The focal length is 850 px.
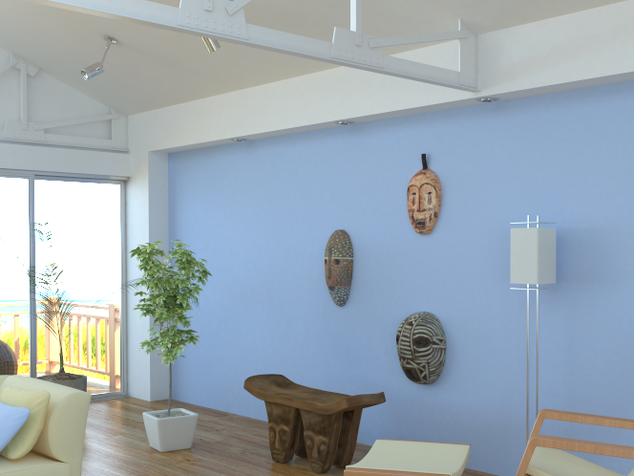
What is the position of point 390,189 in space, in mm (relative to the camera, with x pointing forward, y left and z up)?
(5603, -484, 318)

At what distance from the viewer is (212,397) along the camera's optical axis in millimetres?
7123

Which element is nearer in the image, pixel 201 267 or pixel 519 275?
pixel 519 275

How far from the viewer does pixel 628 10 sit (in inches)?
163

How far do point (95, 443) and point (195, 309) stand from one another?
1.72 meters

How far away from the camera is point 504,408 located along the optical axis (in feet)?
16.1

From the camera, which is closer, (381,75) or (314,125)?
(381,75)

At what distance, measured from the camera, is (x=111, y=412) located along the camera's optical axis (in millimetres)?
6991

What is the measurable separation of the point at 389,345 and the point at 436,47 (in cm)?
193

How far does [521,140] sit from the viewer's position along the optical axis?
4.83m

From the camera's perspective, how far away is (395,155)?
557 centimetres

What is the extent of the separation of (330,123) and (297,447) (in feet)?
7.19

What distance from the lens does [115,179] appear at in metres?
7.68

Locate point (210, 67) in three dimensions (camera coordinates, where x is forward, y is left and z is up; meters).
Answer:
(6.28, 0.78, 1.24)

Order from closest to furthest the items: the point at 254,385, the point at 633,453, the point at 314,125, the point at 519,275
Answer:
1. the point at 633,453
2. the point at 519,275
3. the point at 254,385
4. the point at 314,125

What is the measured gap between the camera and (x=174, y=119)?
720 cm

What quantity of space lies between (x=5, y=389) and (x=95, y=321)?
3.26 m

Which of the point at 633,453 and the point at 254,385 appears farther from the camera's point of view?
the point at 254,385

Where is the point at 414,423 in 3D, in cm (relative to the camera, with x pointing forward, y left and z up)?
(541, -63, -120)

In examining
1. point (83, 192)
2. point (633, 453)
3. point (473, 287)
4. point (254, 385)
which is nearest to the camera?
point (633, 453)

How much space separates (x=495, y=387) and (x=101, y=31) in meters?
3.74

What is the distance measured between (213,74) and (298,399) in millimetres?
2611

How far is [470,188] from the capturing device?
16.7 feet
